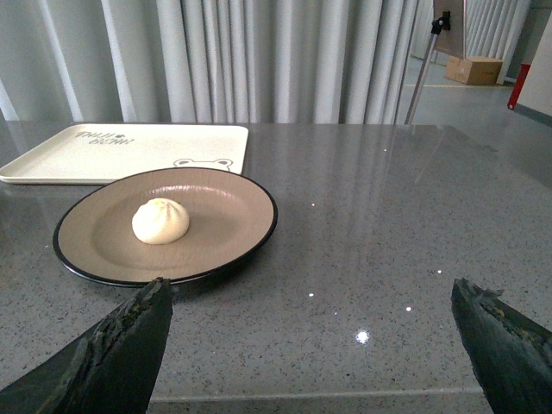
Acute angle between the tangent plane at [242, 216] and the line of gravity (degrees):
63
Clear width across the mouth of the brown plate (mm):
209
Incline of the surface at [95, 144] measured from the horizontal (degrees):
2
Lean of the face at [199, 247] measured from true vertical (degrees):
79
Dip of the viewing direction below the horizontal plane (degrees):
30
